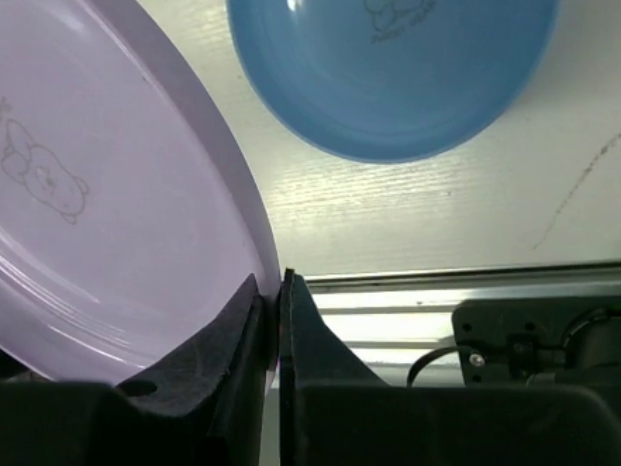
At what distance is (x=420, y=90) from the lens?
0.347 metres

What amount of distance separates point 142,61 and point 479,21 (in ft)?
0.890

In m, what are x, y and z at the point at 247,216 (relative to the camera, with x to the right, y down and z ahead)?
(-0.013, -0.004, 0.115)

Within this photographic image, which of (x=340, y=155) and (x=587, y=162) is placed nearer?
(x=587, y=162)

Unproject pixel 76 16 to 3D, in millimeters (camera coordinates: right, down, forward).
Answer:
(-49, -46, 113)

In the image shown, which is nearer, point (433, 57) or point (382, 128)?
point (433, 57)

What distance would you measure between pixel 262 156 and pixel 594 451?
39.3cm

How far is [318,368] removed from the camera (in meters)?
0.084

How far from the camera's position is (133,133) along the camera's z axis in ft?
0.456

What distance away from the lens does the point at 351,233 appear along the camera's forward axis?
0.406 m

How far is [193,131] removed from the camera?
103 mm

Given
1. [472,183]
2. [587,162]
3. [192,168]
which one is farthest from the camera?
[472,183]

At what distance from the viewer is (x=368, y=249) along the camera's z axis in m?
0.405

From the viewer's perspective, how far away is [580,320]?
0.338 metres

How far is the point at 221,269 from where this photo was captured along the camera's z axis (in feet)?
0.519

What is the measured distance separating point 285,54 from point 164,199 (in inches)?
9.90

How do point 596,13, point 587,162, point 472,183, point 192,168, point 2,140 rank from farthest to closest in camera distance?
point 472,183
point 587,162
point 596,13
point 2,140
point 192,168

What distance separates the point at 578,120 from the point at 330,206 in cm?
17.1

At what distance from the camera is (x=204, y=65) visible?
409mm

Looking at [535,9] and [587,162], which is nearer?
[535,9]

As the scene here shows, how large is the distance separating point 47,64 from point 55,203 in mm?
58

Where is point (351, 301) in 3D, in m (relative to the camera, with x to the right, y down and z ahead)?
(0.031, 0.052, 0.427)

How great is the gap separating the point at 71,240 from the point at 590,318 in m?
0.291
